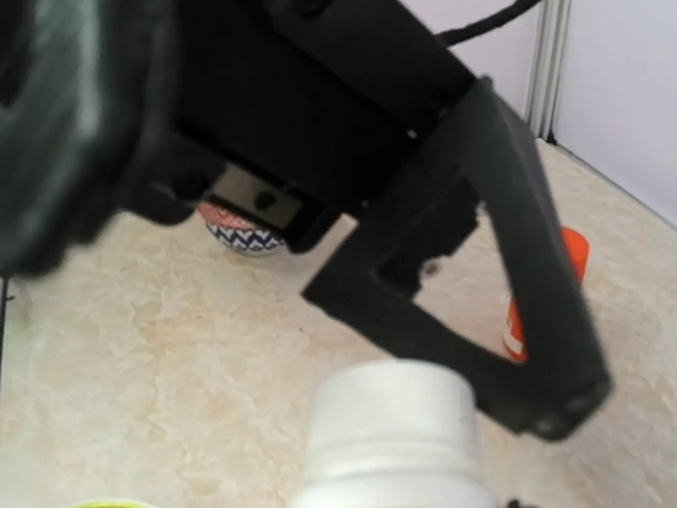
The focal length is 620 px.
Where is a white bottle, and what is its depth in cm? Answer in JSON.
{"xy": [393, 443], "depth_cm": 8.5}
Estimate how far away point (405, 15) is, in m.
0.128
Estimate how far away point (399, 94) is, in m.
0.139
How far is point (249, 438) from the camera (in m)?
0.426
